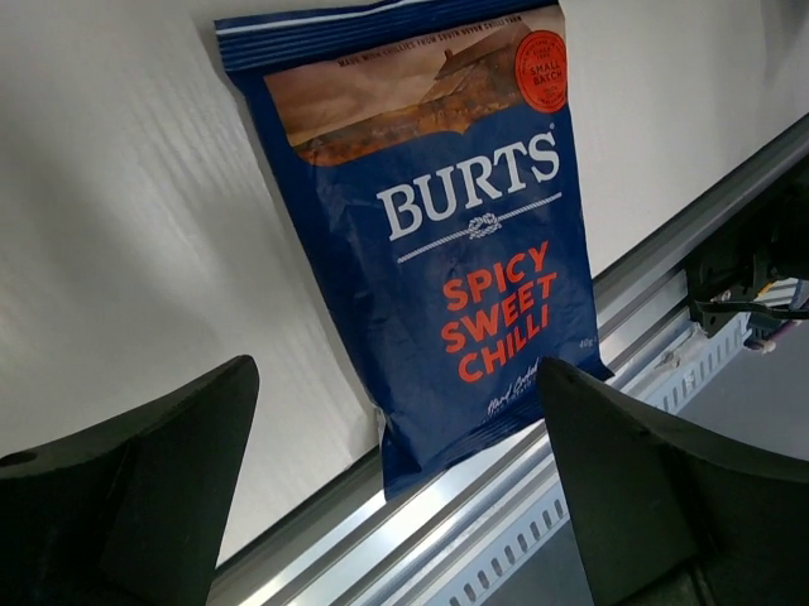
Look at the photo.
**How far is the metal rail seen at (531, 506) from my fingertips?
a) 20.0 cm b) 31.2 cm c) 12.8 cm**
a)

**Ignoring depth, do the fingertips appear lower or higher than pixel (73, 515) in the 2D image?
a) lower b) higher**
b)

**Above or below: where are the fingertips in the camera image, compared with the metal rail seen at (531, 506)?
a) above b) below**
a)

